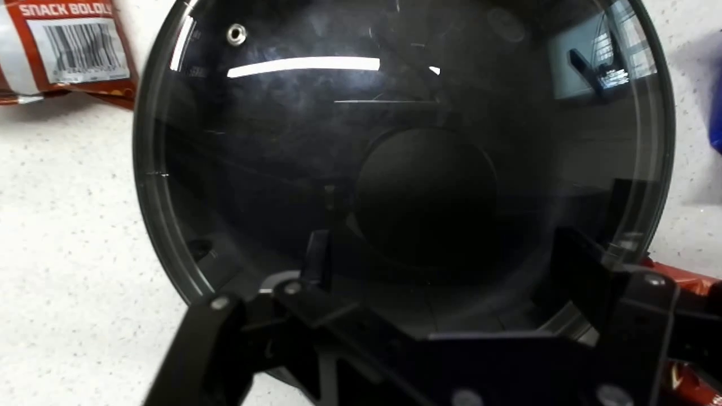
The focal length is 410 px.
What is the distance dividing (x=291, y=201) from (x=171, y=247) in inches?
2.82

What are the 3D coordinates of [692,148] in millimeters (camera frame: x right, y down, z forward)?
(226, -35, 284)

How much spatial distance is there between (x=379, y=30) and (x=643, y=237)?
0.193 metres

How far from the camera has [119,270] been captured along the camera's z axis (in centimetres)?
28.9

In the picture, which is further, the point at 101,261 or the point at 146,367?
the point at 146,367

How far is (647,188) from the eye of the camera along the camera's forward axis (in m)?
0.232

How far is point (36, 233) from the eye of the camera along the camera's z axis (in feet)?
0.921

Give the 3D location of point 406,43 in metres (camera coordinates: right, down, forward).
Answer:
(0.026, -0.094, 0.250)

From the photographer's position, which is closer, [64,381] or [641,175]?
[641,175]

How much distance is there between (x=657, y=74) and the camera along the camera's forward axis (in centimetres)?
21.6

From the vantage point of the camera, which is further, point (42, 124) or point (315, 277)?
point (42, 124)

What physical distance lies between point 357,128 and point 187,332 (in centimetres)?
17.6

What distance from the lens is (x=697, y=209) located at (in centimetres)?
29.5

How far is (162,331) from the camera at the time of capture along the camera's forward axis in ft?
0.990

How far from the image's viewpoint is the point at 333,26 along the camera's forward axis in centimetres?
24.2

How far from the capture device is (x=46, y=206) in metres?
0.277

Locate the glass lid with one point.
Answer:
(271,147)

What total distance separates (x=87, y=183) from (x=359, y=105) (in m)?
0.189
